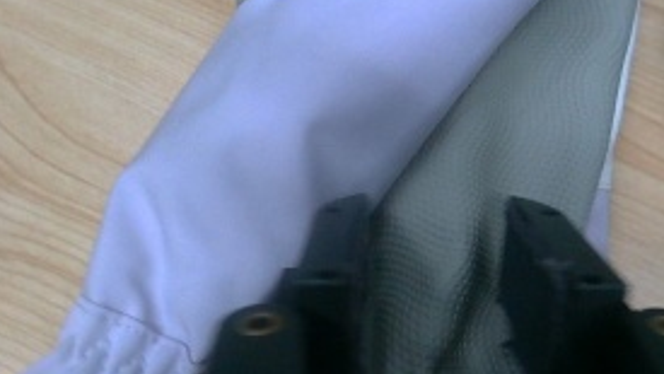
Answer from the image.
Query: What's the spatial distance between point x=327, y=109 and point x=303, y=15?
(a) 0.03 m (b) 0.05 m (c) 0.01 m (d) 0.08 m
Result: (a) 0.03 m
Query: So how far is point x=336, y=83 from point x=278, y=172?
(a) 0.01 m (b) 0.05 m (c) 0.02 m
Result: (c) 0.02 m
Query: Is it the case that point x=619, y=100 is closer to the camera than point x=418, y=240?
(a) Yes (b) No
Result: (b) No
Query: what's the real distance point x=153, y=44 to point x=418, y=240
(a) 0.10 m (b) 0.07 m
Result: (a) 0.10 m
Query: Is point x=303, y=15 or point x=153, y=44 the nearer one?
(a) point x=303, y=15 (b) point x=153, y=44
Result: (a) point x=303, y=15
Query: Given 0.3 m, is point x=327, y=109 nearer the camera than that?
(a) No (b) Yes
Result: (b) Yes
Query: From the camera's point of view, is point x=336, y=83 more than 0.3 m away?
(a) Yes (b) No
Result: (b) No
